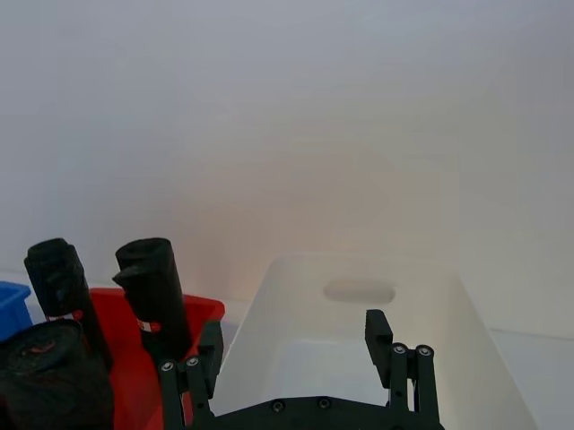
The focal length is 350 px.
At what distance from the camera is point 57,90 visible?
424mm

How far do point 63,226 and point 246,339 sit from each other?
392 mm

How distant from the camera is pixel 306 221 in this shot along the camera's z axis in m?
0.432

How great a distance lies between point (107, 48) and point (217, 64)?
130mm

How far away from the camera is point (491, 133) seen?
13.35 inches

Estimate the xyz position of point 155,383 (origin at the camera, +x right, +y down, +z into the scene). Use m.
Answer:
(-0.139, 0.180, 0.374)

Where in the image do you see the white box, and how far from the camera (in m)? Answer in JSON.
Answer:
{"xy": [421, 279], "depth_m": 0.369}

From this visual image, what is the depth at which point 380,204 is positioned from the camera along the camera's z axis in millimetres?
400

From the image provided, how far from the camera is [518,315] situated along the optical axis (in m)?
0.427

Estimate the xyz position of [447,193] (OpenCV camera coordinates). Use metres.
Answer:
(0.172, -0.024, 0.376)

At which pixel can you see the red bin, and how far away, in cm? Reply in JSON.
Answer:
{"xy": [202, 309], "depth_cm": 38.9}

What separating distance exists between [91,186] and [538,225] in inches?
21.56

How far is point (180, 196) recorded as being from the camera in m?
0.456

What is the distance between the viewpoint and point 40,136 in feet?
1.511

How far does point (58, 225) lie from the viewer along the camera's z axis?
0.528m

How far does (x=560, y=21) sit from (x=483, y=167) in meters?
0.131

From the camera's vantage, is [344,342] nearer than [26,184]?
Yes

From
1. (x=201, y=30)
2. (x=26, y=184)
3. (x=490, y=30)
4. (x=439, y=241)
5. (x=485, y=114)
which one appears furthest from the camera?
(x=26, y=184)

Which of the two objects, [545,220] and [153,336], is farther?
[545,220]
